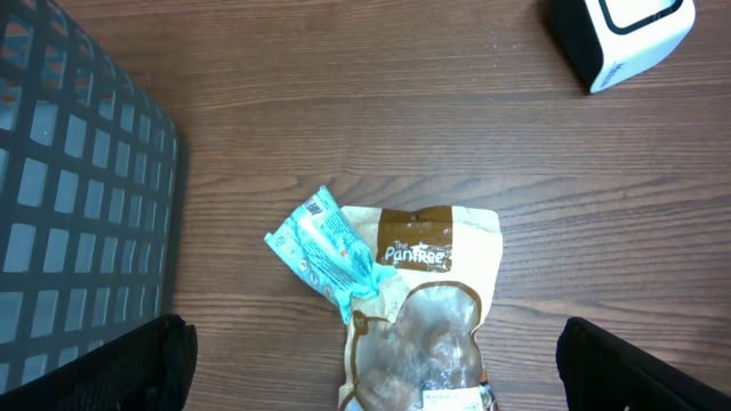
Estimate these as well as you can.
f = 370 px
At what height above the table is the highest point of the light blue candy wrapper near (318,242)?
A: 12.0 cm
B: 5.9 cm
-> B
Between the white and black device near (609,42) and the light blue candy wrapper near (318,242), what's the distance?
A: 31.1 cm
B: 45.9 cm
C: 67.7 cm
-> A
